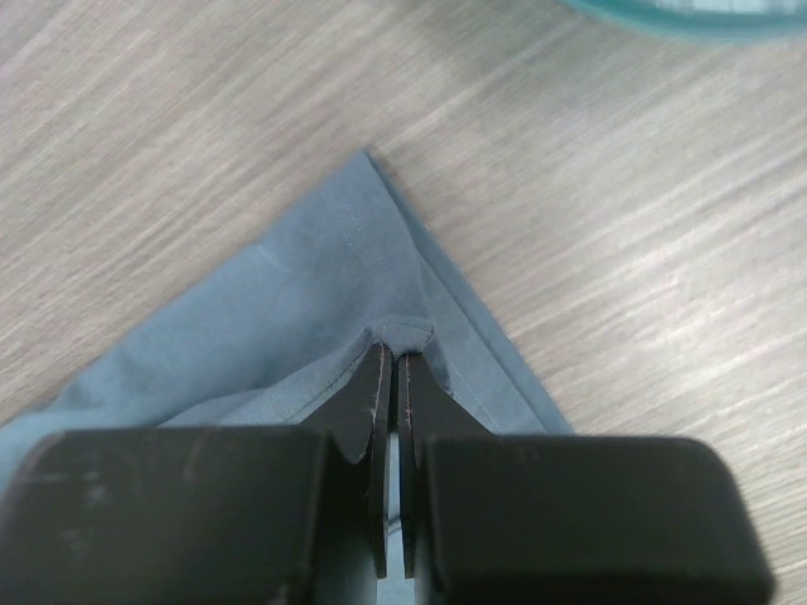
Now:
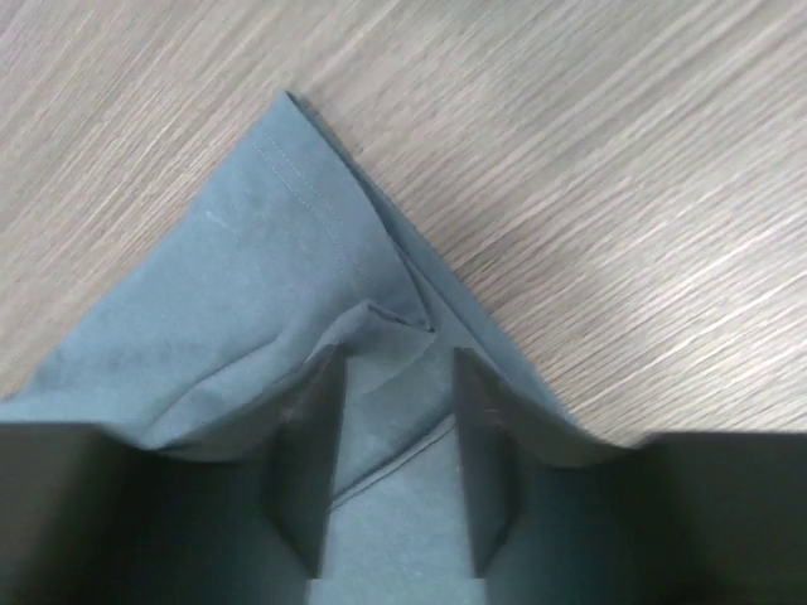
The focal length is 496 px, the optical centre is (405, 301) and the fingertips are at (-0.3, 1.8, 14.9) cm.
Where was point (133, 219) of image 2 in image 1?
[182, 250]
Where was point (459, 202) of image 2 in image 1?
[524, 279]
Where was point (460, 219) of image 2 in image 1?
[523, 296]
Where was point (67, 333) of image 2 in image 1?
[100, 353]
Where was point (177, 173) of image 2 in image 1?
[236, 210]
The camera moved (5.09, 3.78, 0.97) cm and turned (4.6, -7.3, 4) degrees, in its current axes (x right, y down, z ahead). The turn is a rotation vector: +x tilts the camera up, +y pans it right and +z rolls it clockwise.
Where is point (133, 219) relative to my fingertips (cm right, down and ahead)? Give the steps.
Same point in image 1: (182, 250)
Lens distortion: small
Corrected for the turn = (182, 250) rotated by (-4.6, 7.3, -4) degrees = (253, 304)
Disparity in x = 253 − 133 = 120 px
Pixels from centre = 253 − 405 = -152 px
Depth = (focal length × move right − pixels from centre × move ahead) ÷ disparity = (496 × 5.09 − (-152) × 0.97) ÷ 120 = (2524.64 − (-147.44)) ÷ 120 = 2672.08 ÷ 120 = 22.3 cm
Right of the camera = (x − centre x) × depth ÷ focal length = (133 − 405) × 22.3 ÷ 496 = -12.2 cm
Down from the camera = (y − centre y) × depth ÷ focal length = (219 − 301) × 22.3 ÷ 496 = -3.7 cm
From the fingertips = (right, down, depth) − fingertips = (-12.2, -3.7, 22.3) − (-0.3, 1.8, 14.9) = (-11.9, -5.5, 7.4) cm
Between the fingers? no
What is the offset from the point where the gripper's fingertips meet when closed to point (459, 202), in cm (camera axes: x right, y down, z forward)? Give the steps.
Same point in image 1: (524, 279)
Lens distortion: small
Corrected for the turn = (524, 279) rotated by (-4.6, 7.3, -4) degrees = (593, 308)
Disparity in x = 593 − 459 = 134 px
Pixels from centre = 593 − 405 = 188 px
Depth = (focal length × move right − pixels from centre × move ahead) ÷ disparity = (496 × 5.09 − 188 × 0.97) ÷ 134 = (2524.64 − 182.36) ÷ 134 = 2342.28 ÷ 134 = 17.5 cm
Right of the camera = (x − centre x) × depth ÷ focal length = (459 − 405) × 17.5 ÷ 496 = 1.9 cm
Down from the camera = (y − centre y) × depth ÷ focal length = (202 − 301) × 17.5 ÷ 496 = -3.5 cm
From the fingertips = (right, down, depth) − fingertips = (1.9, -3.5, 17.5) − (-0.3, 1.8, 14.9) = (2.2, -5.3, 2.6) cm
Between the fingers? no
